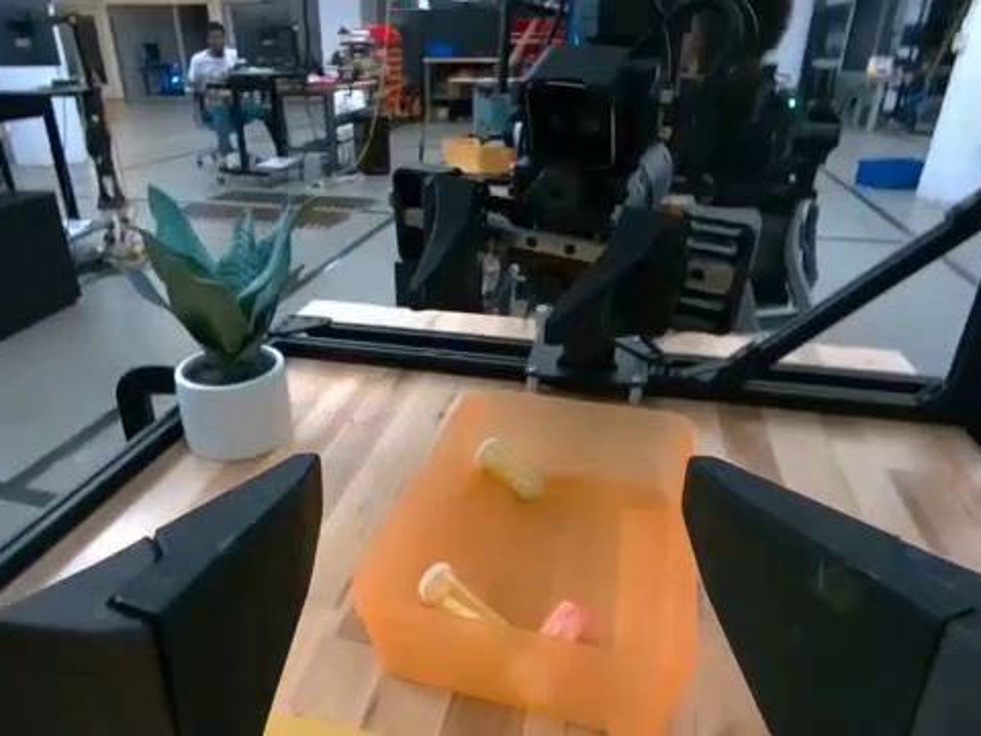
Please report the left/right offset of the orange bin at pixel (585, 544) from the gripper.
About 3.5 in right, I think.
Project the fingertip-to-orange bin at pixel (585, 544) vector onto the approach axis: how long is it?
The orange bin at pixel (585, 544) is 13.3 in ahead.
